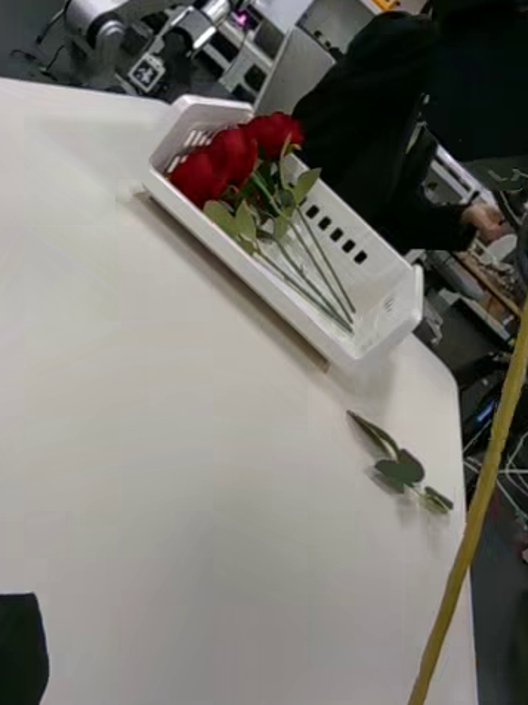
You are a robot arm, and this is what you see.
camera distance point <474, 328> minus point <289, 609> = 199.4 inches.
point <238, 147> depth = 28.1 inches.
point <234, 305> depth from viewpoint = 25.4 inches.
distance camera to point <156, 179> = 25.2 inches.
estimated depth of point <280, 495> = 18.3 inches.
viewer distance to point <366, 582> = 18.2 inches.
